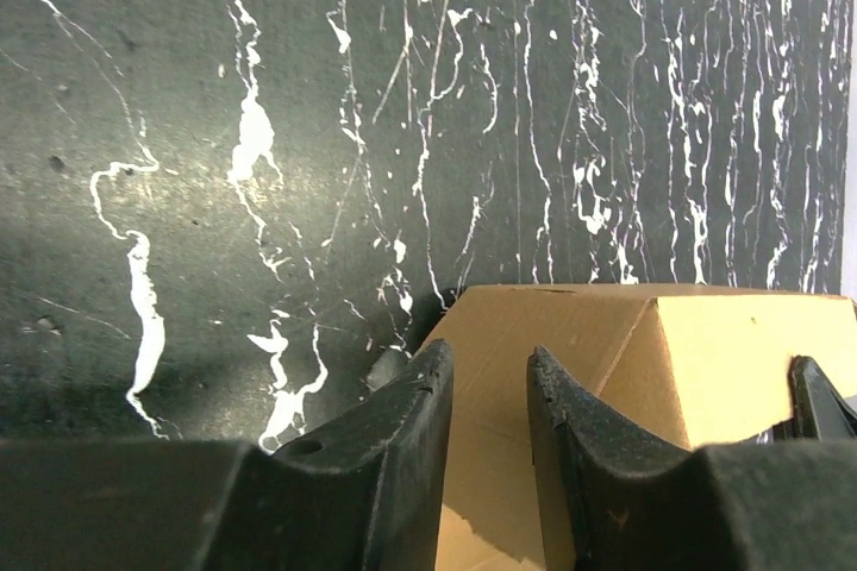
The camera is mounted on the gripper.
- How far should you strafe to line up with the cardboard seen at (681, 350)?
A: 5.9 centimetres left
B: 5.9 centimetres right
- B
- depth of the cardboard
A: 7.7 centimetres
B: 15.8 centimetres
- B
